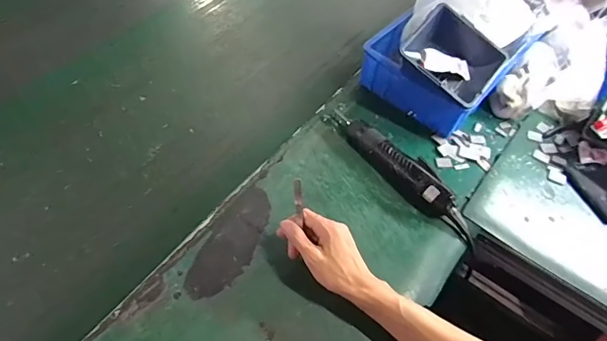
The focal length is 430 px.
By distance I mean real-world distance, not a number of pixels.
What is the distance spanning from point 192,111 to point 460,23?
0.455 metres

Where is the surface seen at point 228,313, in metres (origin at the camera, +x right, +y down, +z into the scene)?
(-0.094, 0.177, 0.519)

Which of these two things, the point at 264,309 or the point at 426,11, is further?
the point at 426,11

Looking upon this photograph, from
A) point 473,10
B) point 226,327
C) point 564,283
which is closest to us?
point 226,327

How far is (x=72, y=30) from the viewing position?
103.0 centimetres

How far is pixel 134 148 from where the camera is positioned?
0.668 meters

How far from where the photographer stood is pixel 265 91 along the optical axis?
789mm

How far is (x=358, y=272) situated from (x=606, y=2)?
2.322 ft

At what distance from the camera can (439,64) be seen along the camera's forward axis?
2.252 feet

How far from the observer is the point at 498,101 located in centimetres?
73.6

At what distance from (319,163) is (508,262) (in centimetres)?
30.4

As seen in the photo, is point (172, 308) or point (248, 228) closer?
point (172, 308)

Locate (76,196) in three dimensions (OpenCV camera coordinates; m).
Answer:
(-0.330, 0.038, 0.599)

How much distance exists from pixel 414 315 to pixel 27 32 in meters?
1.015

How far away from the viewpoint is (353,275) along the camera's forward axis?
19.91 inches

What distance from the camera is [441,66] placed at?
687mm

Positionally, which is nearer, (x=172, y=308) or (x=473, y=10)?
(x=172, y=308)

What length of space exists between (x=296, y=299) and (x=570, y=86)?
56.1 centimetres

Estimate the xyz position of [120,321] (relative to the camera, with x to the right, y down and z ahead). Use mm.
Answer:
(-219, 182, 494)

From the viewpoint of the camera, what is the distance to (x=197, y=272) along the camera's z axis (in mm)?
545

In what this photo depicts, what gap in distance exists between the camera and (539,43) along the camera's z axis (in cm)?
72.3

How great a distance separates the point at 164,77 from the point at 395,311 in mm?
554

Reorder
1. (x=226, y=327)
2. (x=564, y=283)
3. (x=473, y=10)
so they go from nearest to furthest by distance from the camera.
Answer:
(x=226, y=327) < (x=564, y=283) < (x=473, y=10)
